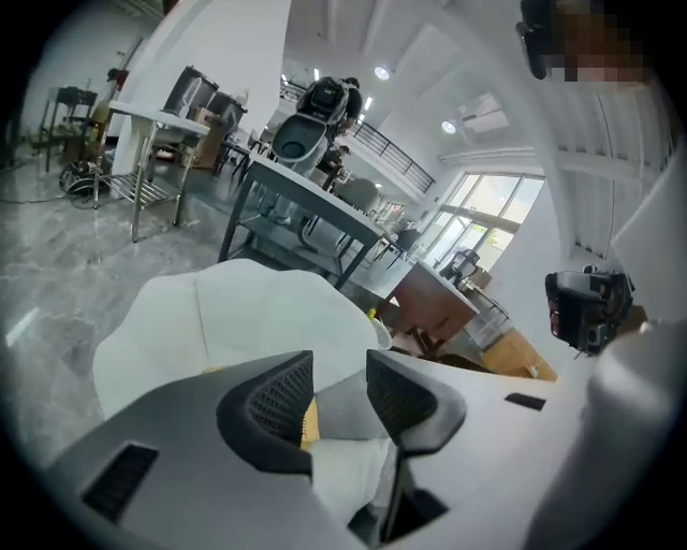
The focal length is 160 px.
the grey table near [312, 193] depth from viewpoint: 0.69 m
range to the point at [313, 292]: 0.57 m
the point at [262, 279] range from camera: 0.52 m
